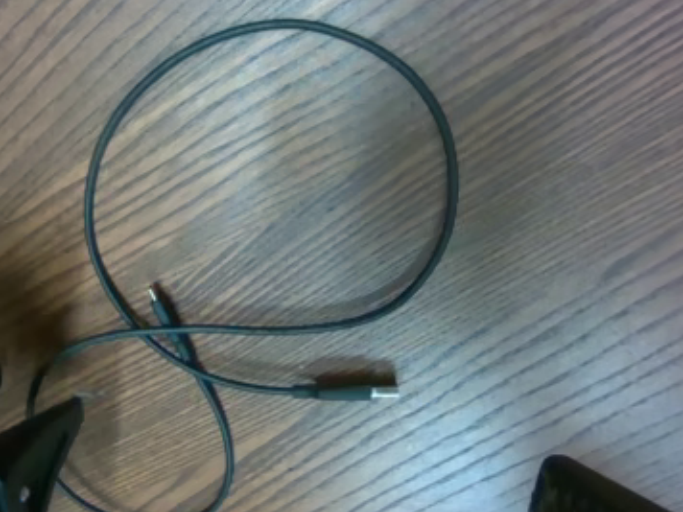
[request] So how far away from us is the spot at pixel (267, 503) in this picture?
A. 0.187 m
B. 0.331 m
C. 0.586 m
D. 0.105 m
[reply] B
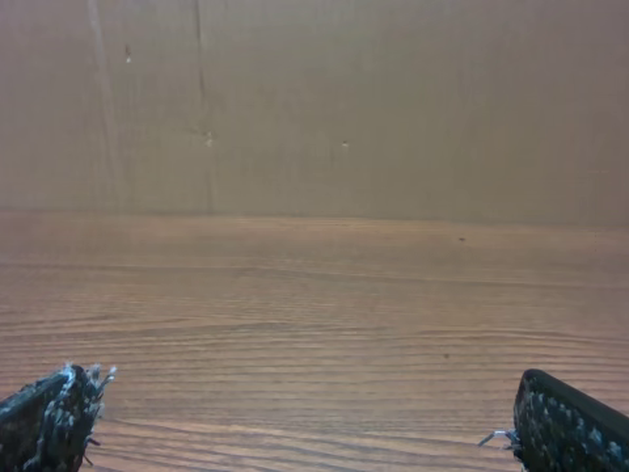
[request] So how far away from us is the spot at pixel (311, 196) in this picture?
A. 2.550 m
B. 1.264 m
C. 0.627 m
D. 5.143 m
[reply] C
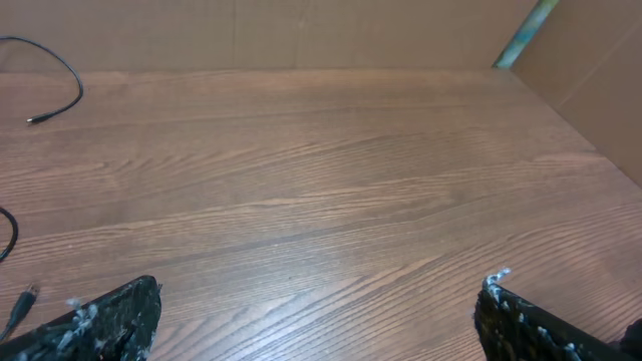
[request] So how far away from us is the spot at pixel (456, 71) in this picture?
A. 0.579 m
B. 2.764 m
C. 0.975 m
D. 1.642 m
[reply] C
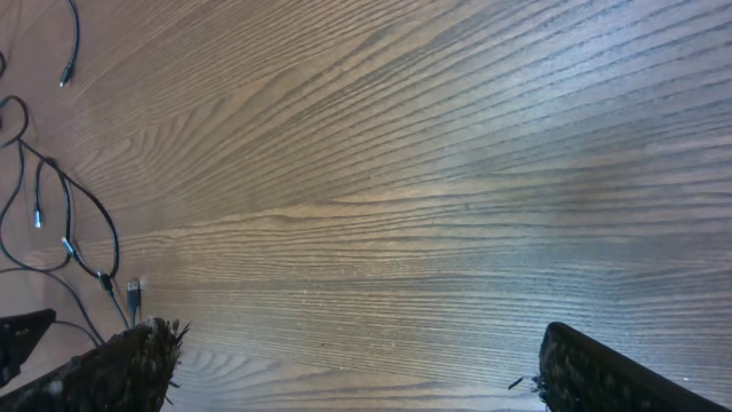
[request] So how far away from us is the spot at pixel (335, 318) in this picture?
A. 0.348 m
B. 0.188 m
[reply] A
